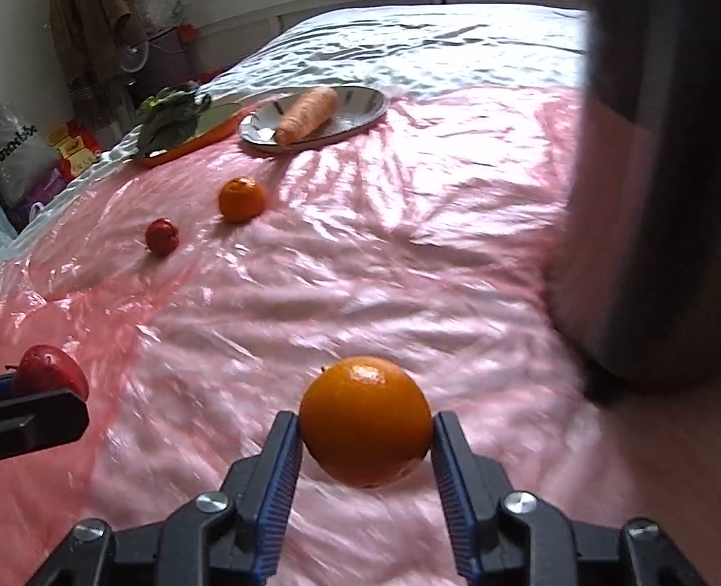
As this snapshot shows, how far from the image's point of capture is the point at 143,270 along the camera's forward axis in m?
0.340

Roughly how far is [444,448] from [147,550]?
0.073 metres

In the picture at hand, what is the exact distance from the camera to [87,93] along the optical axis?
1476 millimetres

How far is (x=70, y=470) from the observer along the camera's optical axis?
0.189 metres

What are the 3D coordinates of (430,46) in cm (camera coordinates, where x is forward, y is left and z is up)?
(73.2, -13.6, 49.2)

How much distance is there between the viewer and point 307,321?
10.13 inches

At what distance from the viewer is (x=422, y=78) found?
22.24 inches

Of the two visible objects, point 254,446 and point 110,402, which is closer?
point 254,446

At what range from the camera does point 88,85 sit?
1446 millimetres

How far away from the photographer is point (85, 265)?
1.184ft

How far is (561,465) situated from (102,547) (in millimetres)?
178

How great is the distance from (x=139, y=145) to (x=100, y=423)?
0.498 m

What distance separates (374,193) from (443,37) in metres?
0.663

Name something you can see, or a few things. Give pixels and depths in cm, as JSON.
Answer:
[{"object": "orange", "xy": [367, 420], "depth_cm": 10.3}, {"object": "tall metal bin", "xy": [685, 146], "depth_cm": 11.1}]

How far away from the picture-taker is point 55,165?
135.4 centimetres

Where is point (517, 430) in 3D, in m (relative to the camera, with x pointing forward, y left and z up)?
(0.183, -0.074, -0.065)

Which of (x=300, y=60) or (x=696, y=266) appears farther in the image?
(x=300, y=60)

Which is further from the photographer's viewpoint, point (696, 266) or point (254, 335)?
point (254, 335)
